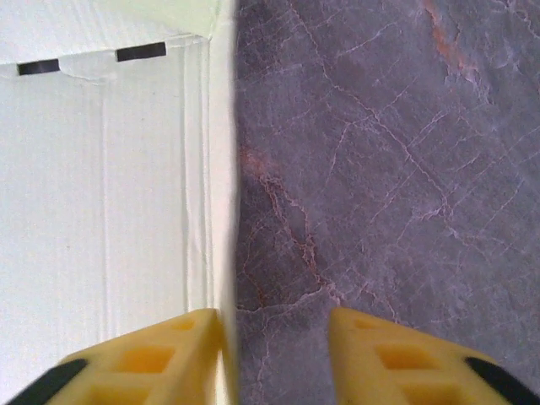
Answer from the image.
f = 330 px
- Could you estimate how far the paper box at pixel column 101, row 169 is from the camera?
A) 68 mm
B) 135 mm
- B
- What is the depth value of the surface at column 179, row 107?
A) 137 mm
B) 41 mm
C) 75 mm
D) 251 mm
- A
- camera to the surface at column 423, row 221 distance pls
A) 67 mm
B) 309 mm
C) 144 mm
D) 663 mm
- C
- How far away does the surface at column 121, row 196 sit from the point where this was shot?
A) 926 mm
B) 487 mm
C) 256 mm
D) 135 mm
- D
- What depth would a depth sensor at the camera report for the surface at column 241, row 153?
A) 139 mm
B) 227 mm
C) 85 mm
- A
